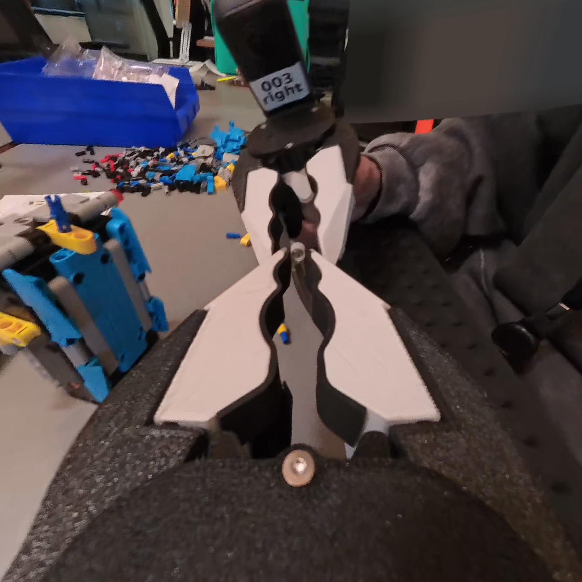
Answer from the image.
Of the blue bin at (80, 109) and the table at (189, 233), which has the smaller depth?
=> table
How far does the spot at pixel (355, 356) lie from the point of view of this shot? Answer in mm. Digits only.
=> 78
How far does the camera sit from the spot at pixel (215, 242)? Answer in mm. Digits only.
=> 324
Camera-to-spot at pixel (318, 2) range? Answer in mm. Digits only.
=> 4153
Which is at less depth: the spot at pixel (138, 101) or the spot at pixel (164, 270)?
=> spot at pixel (164, 270)
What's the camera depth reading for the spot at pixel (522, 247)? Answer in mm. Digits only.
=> 260
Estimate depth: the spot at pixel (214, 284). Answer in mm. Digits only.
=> 275
